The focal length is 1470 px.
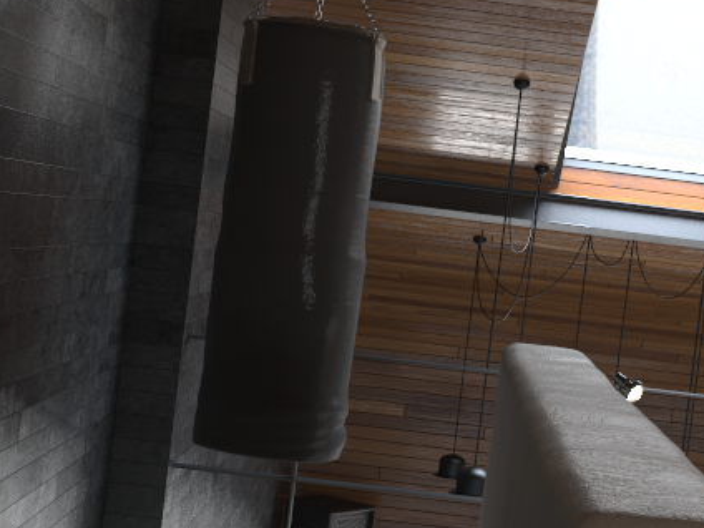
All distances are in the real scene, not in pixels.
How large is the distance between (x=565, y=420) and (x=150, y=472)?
3.24 meters

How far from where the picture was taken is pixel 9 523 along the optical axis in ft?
13.4

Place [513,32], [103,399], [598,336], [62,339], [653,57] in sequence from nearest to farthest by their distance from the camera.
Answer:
1. [62,339]
2. [103,399]
3. [513,32]
4. [653,57]
5. [598,336]

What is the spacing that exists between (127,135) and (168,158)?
36cm

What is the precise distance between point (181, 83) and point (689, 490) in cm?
384

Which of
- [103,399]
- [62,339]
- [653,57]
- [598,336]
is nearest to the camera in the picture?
[62,339]

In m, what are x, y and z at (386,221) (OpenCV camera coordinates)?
(0.20, -0.24, 8.41)

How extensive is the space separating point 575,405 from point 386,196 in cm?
518

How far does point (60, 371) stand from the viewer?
4.47m

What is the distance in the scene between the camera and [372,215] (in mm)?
8347

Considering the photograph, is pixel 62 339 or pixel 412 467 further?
pixel 412 467

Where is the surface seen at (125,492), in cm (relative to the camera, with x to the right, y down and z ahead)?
(-81, 82, 540)

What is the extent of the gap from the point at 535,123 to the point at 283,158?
2.94 metres

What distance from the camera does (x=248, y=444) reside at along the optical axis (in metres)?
4.26

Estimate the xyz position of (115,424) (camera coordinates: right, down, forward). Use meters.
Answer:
(-0.84, 0.57, 5.40)

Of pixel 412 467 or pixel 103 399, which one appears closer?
pixel 103 399

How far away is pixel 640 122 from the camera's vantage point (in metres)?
7.56

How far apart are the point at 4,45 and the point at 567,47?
10.6 ft

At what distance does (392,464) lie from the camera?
9999 mm

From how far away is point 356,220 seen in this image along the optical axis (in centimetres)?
435

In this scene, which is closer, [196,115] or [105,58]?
[105,58]

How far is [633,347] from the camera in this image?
970cm

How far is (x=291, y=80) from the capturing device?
423 cm
